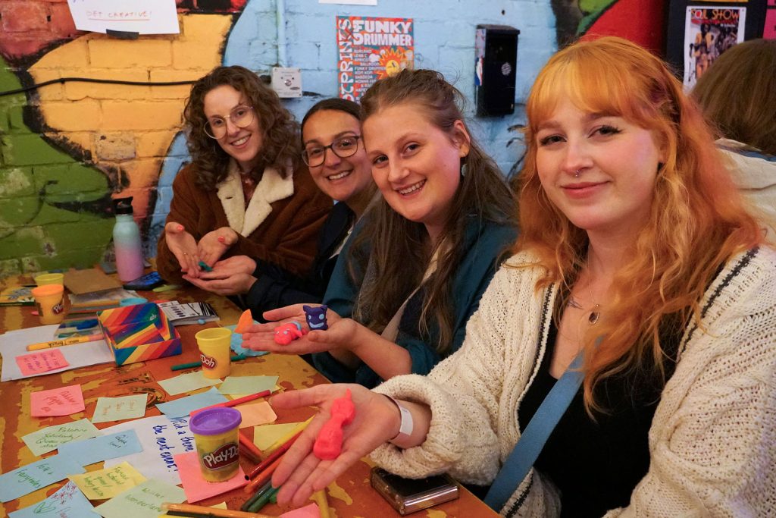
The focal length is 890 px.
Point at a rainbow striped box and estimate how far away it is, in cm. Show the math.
Location: (139, 333)
Endpoints: (99, 323), (180, 343)
Apparent size = sqrt((180 - 99)^2 + (343 - 323)^2) = 83 px
True size: about 14.7 cm
Distance = focal length * true size / apparent size = 890 * 14.7 / 83 = 157.6 cm
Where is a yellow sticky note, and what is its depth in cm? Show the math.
Location: (107, 481)
Endpoints: (76, 485), (144, 477)
Apparent size = sqrt((144 - 76)^2 + (485 - 477)^2) = 68 px
True size: about 9.0 cm
Distance = focal length * true size / apparent size = 890 * 9.0 / 68 = 117.8 cm
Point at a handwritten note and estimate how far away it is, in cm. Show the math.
Location: (157, 446)
Endpoints: (104, 461), (193, 443)
Apparent size = sqrt((193 - 104)^2 + (461 - 443)^2) = 91 px
True size: about 12.7 cm
Distance = focal length * true size / apparent size = 890 * 12.7 / 91 = 124.2 cm
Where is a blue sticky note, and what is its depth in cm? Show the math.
Location: (102, 447)
Endpoints: (59, 453), (139, 442)
Apparent size = sqrt((139 - 59)^2 + (453 - 442)^2) = 81 px
True size: about 11.2 cm
Distance = focal length * true size / apparent size = 890 * 11.2 / 81 = 123.1 cm
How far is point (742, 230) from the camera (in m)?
1.131
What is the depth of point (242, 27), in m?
2.265
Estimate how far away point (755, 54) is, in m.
1.845
